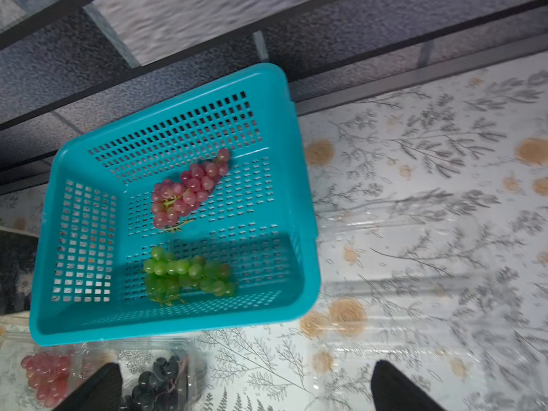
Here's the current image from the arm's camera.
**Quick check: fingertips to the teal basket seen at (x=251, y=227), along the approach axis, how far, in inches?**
10.2 inches.

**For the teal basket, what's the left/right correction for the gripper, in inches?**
It's 0.4 inches right.

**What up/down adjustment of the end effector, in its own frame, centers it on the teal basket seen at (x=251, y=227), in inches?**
You'd move 2.7 inches down.

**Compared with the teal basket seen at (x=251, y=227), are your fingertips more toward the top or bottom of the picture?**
The fingertips are nearer the bottom of the picture than the teal basket seen at (x=251, y=227).

